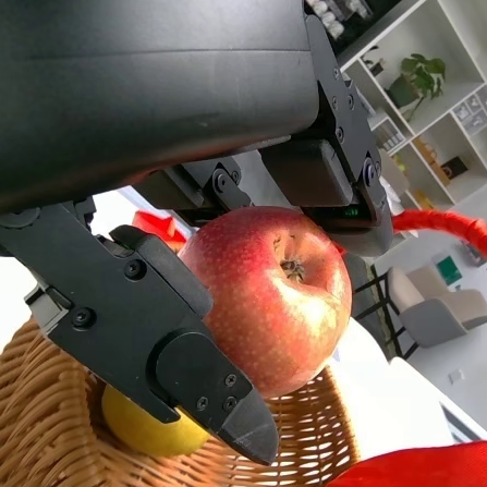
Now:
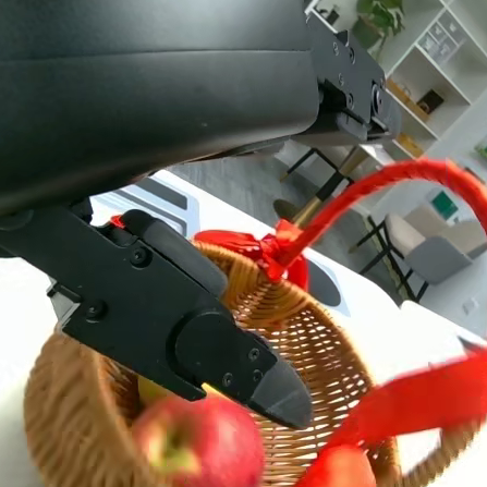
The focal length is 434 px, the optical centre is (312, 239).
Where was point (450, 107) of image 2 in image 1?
[472, 177]
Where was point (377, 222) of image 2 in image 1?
[379, 273]
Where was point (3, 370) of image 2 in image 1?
out of view
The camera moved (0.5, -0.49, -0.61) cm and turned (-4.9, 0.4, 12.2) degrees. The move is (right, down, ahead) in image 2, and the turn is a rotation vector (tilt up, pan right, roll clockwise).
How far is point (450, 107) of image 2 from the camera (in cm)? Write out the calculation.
Same point in image 1: (472, 177)
Lens distortion: small
With the camera's turn undone = (472, 177) rotated by (4.9, -0.4, -12.2) degrees = (451, 106)
Shift in x = 451 - 450 = 1 px, too small to triangulate
Depth ≈ 384.3 cm
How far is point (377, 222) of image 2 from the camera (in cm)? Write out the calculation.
Same point in image 1: (379, 273)
Lens distortion: small
With the camera's turn undone = (379, 273) rotated by (4.9, -0.4, -12.2) degrees = (378, 222)
Shift in x = 378 - 377 = 1 px, too small to triangulate
Depth ≈ 392.1 cm
